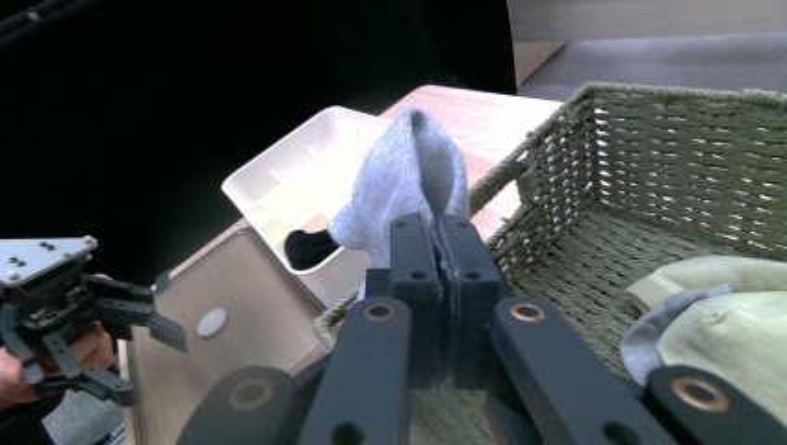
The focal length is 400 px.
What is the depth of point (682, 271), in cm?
25.5
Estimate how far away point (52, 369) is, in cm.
31.0
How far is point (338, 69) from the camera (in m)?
1.452
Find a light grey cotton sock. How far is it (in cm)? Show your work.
Position in the image: (643, 334)
Edge pixels: (627, 365), (700, 289)
Apparent size = √((700 - 627)² + (365 - 289)²) = 105 px
Actual size ≈ 6.0 cm
Distance from the camera = focal length · actual size / apparent size = 400 · 6.0 / 105 = 22.9 cm
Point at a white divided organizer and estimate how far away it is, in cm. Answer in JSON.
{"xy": [288, 190], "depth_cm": 53.3}
